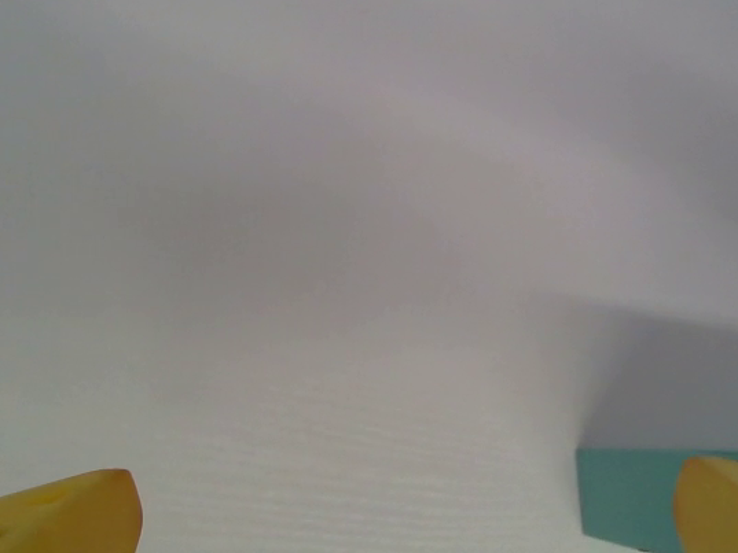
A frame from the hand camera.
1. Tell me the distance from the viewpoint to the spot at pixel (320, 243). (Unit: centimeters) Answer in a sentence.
The estimated depth of the spot at pixel (320, 243) from the camera is 24.3 centimeters.
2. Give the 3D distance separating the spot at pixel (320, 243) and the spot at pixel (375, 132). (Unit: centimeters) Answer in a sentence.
A straight line from the spot at pixel (320, 243) to the spot at pixel (375, 132) would be 6.6 centimeters long.
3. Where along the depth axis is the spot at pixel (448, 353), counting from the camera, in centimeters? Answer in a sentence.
Looking through the camera, the spot at pixel (448, 353) is about 25.1 centimeters away.
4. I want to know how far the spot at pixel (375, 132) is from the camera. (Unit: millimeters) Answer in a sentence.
Relative to the camera, the spot at pixel (375, 132) sits at a depth of 267 millimeters.
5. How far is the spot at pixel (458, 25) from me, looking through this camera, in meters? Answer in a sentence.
From the lens, the spot at pixel (458, 25) is about 0.303 meters away.
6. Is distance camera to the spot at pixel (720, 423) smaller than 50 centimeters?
Yes.
